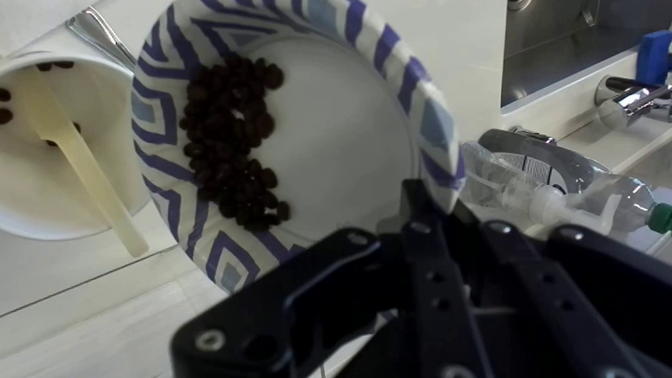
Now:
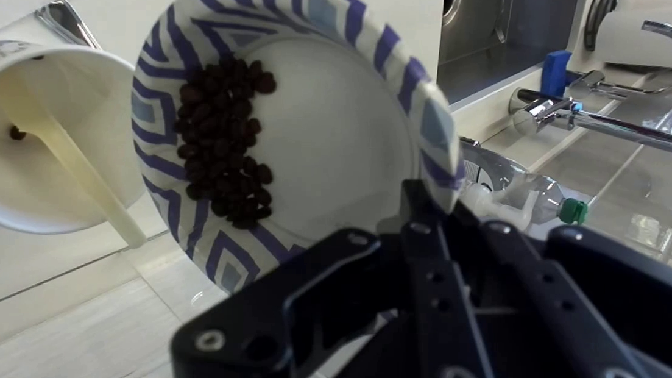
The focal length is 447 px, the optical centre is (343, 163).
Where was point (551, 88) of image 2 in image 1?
[649, 75]
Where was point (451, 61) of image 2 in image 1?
[529, 50]
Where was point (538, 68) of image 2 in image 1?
[632, 52]
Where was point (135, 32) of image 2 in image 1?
hidden
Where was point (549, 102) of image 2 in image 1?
[643, 91]
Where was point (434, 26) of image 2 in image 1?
[494, 16]
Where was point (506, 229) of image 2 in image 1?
on the gripper
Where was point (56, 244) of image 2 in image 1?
[100, 245]
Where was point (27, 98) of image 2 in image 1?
[50, 106]
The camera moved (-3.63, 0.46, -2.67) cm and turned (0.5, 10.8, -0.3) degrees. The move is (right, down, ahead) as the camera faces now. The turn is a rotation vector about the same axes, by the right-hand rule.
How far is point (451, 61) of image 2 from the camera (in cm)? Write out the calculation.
Match in image 1: (529, 50)
Lens distortion: small
Without the rotation = (529, 50) rotated by (-0.5, -10.8, 0.3) degrees = (437, 61)
Disparity in x = 437 − 451 = -14 px
Pixels from centre = 437 − 343 = 94 px
Depth = (focal length × move right − pixels from centre × move ahead) / disparity = (447 × (-3.63) − 94 × (-2.67)) / (-14) = (-1622.61 − (-250.98)) / (-14) = -1371.63 / (-14) = 98.0 cm
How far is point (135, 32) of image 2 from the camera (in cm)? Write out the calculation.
Match in image 1: hidden, so can't triangulate
Depth by eye ≈ 31.2 cm
